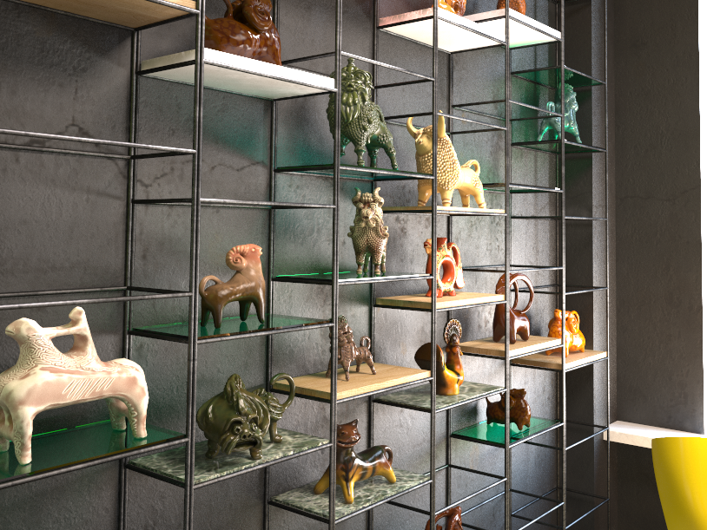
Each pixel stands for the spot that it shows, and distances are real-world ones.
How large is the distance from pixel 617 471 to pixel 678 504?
1.67 meters

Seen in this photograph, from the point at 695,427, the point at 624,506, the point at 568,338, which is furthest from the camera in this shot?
the point at 624,506

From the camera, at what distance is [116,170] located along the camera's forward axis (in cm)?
197

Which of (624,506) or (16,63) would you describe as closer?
(16,63)

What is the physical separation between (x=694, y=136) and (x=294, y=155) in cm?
231

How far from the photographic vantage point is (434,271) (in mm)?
2598

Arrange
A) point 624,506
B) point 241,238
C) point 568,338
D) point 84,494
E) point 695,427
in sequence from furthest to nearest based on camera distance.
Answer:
point 624,506
point 695,427
point 568,338
point 241,238
point 84,494

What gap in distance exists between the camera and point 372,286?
9.07 feet

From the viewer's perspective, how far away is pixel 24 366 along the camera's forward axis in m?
1.66

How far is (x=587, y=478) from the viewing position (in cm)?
388

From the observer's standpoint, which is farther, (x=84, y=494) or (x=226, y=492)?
(x=226, y=492)

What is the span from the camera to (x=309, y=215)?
2.51 m

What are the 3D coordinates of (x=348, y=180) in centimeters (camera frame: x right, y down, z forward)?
(-2, -29, 266)

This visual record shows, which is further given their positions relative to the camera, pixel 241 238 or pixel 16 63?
pixel 241 238

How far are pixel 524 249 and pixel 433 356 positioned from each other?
4.03 ft

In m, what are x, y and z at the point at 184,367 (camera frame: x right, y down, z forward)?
(-0.46, 0.28, 2.17)

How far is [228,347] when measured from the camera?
2.28m

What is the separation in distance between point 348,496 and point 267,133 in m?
1.12

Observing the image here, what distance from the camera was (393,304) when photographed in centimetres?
273

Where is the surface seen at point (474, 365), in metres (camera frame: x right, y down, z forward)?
(0.52, 0.43, 3.32)

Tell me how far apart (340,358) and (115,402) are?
2.52 ft

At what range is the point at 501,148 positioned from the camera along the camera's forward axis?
3.45m

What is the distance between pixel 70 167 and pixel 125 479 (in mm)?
800
